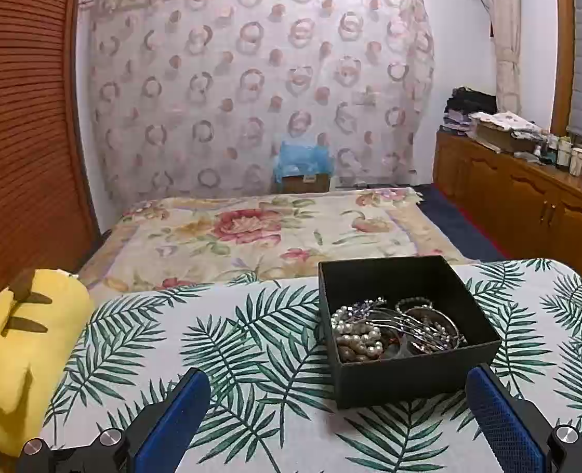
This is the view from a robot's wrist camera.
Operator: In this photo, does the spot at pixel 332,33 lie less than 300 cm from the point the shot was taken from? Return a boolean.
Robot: True
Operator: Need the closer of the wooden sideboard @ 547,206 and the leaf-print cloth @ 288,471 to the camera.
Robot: The leaf-print cloth.
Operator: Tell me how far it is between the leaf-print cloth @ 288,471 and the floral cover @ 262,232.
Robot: 100.1 cm.
